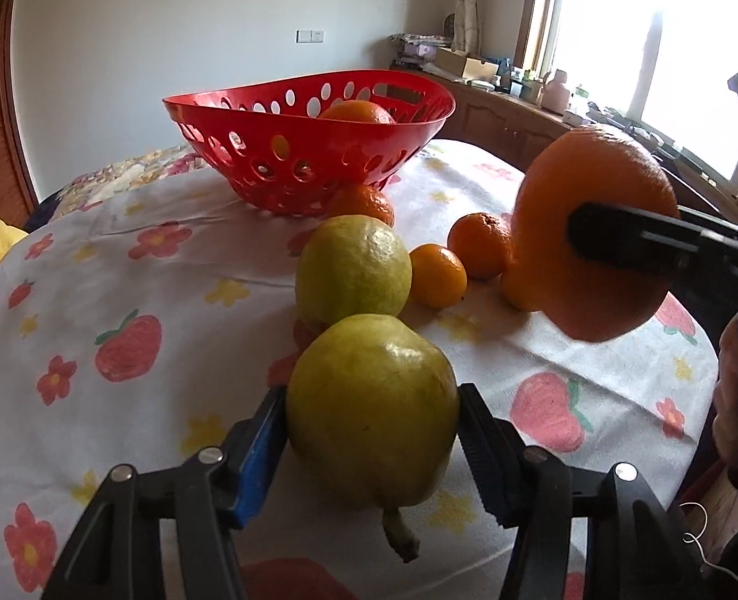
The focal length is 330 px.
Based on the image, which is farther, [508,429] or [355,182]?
[355,182]

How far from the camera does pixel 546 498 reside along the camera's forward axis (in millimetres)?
54

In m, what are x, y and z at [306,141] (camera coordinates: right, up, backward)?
(-0.034, 0.086, -0.161)

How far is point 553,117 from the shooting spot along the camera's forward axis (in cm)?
105.8

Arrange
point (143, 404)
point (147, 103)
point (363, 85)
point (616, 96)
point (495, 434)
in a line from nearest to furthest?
1. point (495, 434)
2. point (143, 404)
3. point (363, 85)
4. point (616, 96)
5. point (147, 103)

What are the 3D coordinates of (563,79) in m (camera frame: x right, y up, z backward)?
(0.905, 1.049, -1.077)

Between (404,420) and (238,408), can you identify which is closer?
(404,420)

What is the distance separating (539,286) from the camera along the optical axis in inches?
4.08

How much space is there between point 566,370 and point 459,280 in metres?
0.084

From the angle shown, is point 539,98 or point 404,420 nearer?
point 404,420

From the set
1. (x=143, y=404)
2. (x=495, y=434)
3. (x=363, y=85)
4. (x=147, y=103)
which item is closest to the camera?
(x=495, y=434)

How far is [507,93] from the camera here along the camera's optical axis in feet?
4.513

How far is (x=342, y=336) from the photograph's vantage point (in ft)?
0.329

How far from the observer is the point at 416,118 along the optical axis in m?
0.278

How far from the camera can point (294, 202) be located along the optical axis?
0.737 feet

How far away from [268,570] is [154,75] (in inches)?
83.13

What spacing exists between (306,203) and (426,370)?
0.173 meters

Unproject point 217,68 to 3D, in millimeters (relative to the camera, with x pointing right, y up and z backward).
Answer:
(-872, 1329, -1379)

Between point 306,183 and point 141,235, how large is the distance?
15.0 centimetres

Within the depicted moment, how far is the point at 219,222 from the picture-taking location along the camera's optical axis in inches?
9.28

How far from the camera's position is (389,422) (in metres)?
0.083

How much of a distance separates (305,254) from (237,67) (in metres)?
1.998

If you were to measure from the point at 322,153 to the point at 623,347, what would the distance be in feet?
0.779
